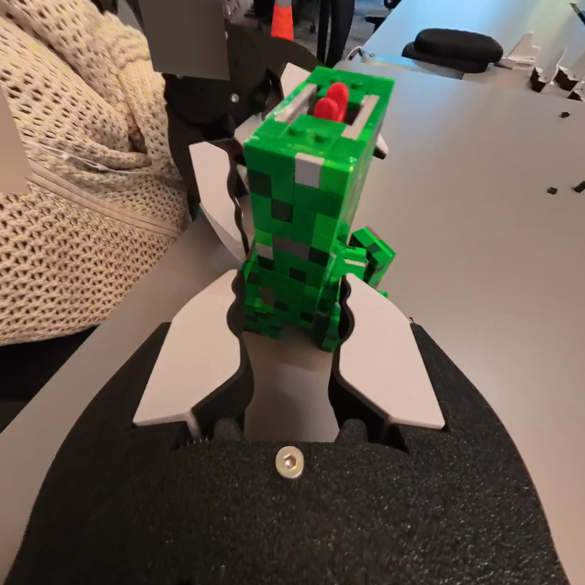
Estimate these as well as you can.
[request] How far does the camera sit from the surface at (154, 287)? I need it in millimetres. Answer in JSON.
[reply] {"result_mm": 213}
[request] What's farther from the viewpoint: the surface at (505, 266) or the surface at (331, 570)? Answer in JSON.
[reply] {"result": "surface at (505, 266)"}
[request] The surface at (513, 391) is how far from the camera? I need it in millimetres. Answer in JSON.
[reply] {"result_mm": 175}
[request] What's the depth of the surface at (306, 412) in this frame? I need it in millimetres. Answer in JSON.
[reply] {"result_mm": 166}
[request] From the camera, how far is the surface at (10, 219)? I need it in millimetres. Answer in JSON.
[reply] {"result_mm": 176}
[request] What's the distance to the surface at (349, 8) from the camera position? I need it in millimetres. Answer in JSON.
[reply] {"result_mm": 986}
